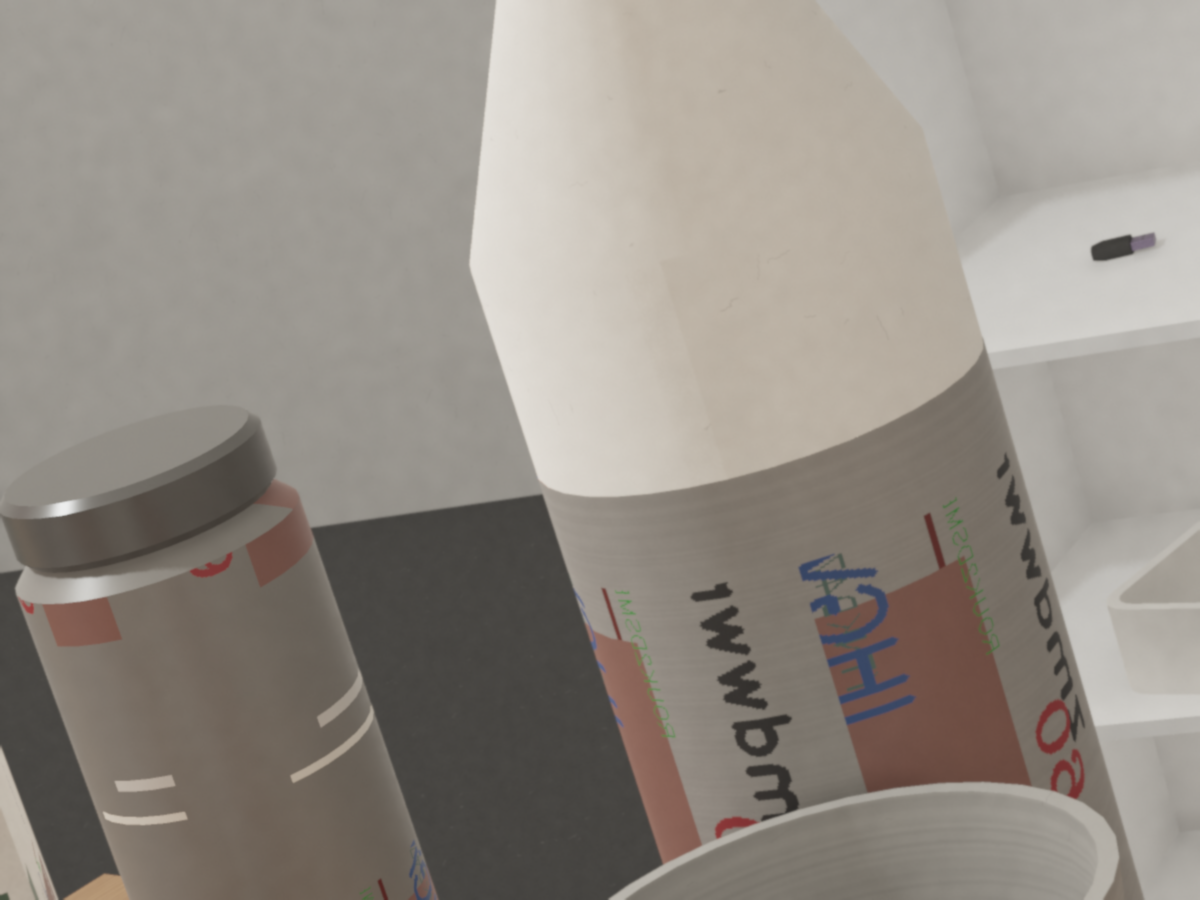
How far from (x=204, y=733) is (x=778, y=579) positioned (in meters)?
0.22

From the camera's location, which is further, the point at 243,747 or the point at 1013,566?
the point at 243,747

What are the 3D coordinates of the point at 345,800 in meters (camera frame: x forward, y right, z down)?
(0.767, -0.053, 0.074)

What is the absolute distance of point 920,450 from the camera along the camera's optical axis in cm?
56.8

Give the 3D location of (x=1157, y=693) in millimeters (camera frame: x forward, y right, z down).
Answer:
(1885, 287, 125)

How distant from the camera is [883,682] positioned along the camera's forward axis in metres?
0.57

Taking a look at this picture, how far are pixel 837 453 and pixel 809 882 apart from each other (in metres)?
0.07

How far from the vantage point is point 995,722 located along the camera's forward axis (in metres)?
0.58

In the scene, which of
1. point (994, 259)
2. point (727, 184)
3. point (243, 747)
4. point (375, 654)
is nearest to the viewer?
point (727, 184)

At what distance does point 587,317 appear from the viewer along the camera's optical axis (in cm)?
56.0

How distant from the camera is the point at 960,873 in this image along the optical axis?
1.852 ft

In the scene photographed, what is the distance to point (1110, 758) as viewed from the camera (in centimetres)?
214.8

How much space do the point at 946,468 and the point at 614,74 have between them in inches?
3.18

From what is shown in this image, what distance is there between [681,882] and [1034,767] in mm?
62

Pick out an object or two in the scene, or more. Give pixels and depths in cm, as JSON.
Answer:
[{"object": "jar", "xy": [207, 668], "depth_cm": 74.9}]

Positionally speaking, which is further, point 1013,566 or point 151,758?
point 151,758

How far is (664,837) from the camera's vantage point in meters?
0.60

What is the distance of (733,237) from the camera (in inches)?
21.71
